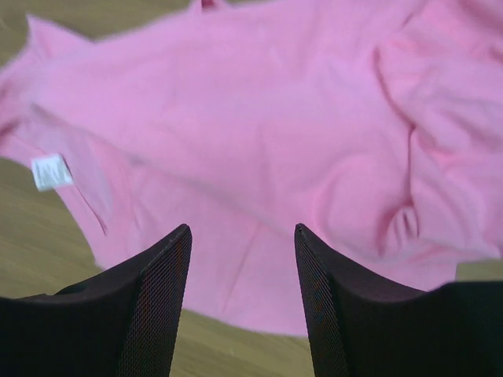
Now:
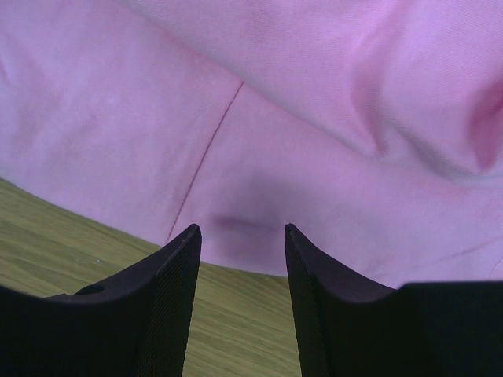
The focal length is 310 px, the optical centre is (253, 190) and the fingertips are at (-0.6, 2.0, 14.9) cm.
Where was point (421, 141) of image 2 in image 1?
[351, 244]
